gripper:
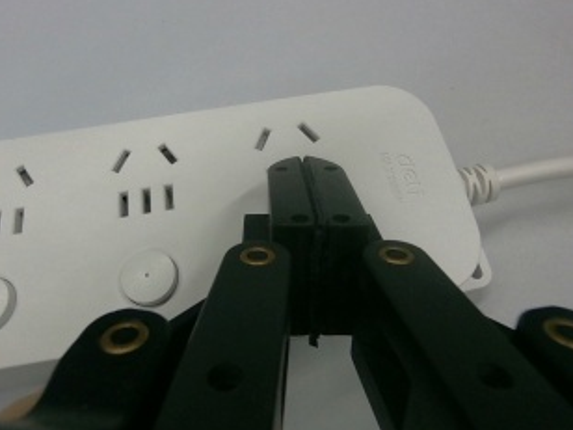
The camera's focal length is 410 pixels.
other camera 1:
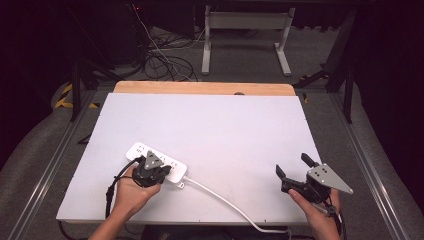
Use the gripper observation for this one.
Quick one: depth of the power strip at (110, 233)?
Roughly 10.8 cm.

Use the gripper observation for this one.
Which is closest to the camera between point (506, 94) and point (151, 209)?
Point (151, 209).

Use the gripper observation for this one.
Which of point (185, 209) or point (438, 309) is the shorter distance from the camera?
Point (438, 309).

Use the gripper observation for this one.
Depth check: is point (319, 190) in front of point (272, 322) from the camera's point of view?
No.

